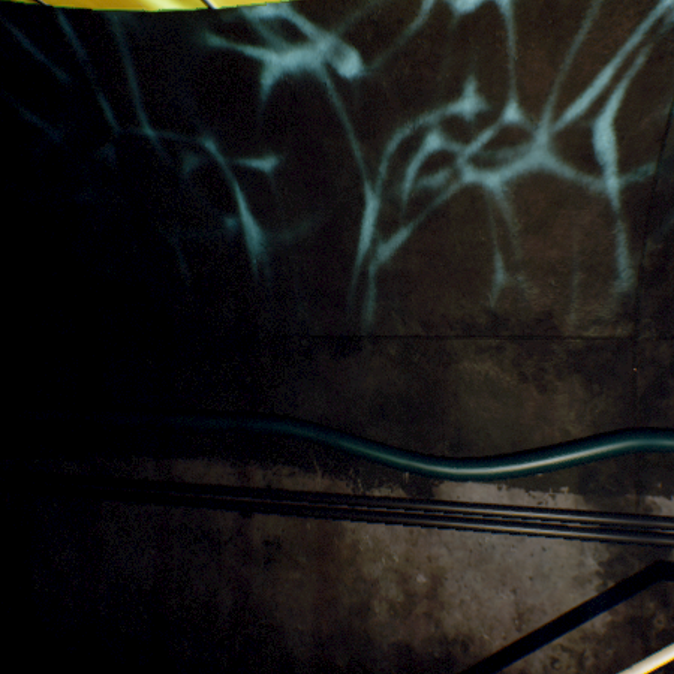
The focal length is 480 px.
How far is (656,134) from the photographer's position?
233 centimetres

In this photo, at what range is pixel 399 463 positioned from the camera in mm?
3119

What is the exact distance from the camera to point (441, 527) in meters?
3.11

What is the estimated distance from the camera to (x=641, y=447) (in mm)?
2764

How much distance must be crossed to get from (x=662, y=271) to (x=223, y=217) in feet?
9.03

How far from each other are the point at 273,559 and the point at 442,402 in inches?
63.9

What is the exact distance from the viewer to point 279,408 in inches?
138

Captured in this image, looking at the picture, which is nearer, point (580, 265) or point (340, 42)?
point (340, 42)

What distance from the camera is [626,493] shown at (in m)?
2.90

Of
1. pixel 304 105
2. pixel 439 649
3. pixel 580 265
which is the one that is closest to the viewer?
pixel 304 105

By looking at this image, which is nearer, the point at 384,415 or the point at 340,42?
the point at 340,42

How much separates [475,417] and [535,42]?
2164 millimetres

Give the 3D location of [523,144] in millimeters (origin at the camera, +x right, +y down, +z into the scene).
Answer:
(1027, -1060, 2508)

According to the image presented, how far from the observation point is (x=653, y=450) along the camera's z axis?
2759 millimetres

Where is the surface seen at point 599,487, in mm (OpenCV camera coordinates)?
(1640, 930, 2937)

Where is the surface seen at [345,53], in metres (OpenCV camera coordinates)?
(0.04, -1.43, 2.33)

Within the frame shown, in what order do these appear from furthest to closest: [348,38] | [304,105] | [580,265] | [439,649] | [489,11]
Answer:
1. [439,649]
2. [580,265]
3. [304,105]
4. [348,38]
5. [489,11]

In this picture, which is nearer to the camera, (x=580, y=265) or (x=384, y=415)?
(x=580, y=265)

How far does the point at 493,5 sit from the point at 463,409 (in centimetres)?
227

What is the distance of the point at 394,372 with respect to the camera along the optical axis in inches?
128

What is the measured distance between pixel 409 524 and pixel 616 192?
2.38 meters

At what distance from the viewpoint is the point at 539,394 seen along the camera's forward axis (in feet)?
9.90

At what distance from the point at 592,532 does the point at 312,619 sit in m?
1.92
